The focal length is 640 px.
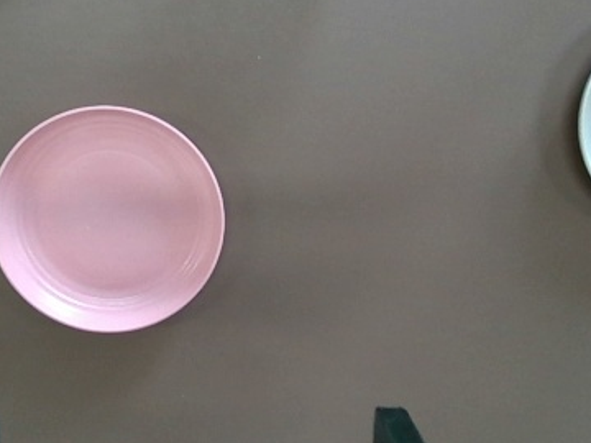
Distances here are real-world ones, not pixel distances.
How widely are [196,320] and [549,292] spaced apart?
336 mm

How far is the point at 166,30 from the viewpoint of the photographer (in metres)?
0.52

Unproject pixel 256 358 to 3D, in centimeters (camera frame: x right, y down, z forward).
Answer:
(-3.8, 12.8, 60.6)

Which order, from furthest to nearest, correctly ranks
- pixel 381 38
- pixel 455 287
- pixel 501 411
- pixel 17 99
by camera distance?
pixel 501 411
pixel 455 287
pixel 381 38
pixel 17 99

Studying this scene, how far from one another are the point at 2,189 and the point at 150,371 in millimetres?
215

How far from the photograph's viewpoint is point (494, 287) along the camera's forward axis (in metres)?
0.63

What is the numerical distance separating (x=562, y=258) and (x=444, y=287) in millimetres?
116

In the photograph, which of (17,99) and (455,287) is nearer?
(17,99)

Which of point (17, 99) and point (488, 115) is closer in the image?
point (17, 99)

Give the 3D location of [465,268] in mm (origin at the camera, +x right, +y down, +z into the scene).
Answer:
(157, 43, 617)

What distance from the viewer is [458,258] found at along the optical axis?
613 millimetres

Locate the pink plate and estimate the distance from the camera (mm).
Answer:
(107,215), 548 mm

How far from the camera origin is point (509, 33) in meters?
0.57

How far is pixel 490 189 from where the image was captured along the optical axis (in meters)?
0.60

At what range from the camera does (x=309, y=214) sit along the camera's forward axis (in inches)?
22.83

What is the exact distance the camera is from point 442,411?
2.134 feet

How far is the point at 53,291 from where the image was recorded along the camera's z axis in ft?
1.80

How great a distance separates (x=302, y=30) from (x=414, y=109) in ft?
0.40
